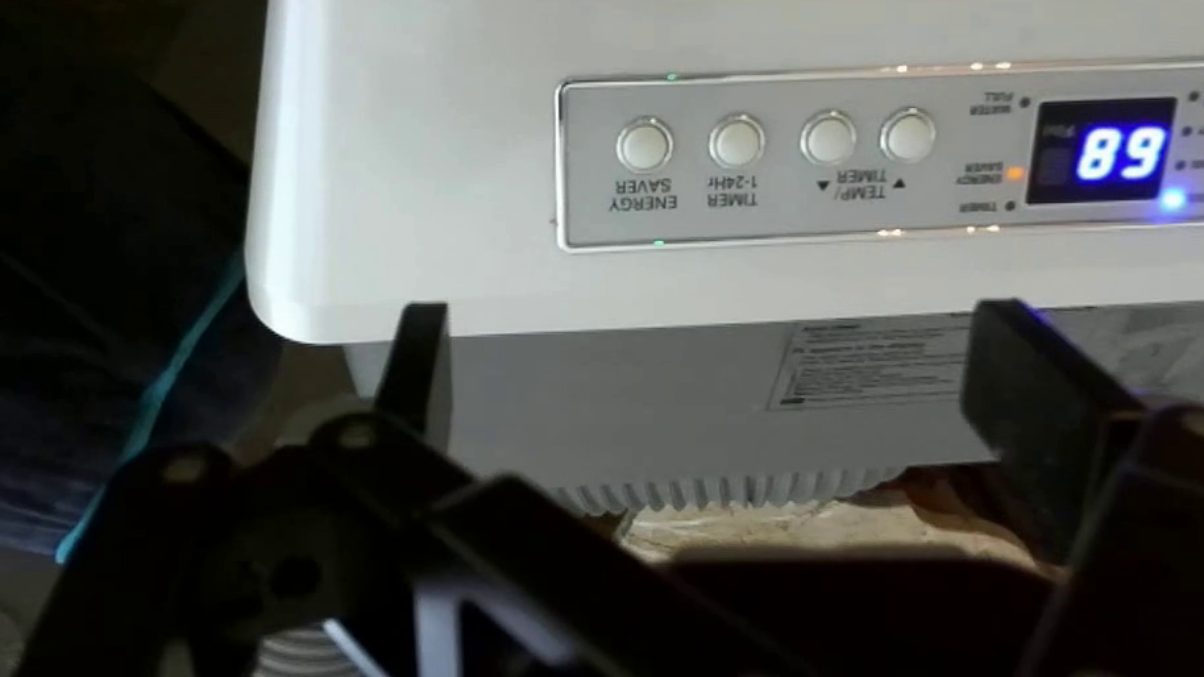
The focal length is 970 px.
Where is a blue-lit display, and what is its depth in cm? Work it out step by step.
Location: (1103, 138)
Opposite edges: (1033, 153), (1167, 148)
Span in pixels = sqrt((1167 - 1033)^2 + (153 - 148)^2) = 134 px
Real span: about 4.0 cm
Distance = focal length * real span / span in pixels = 970 * 4.0 / 134 = 29.0 cm
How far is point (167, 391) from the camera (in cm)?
30.3
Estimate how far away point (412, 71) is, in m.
0.256
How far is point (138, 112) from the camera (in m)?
0.326
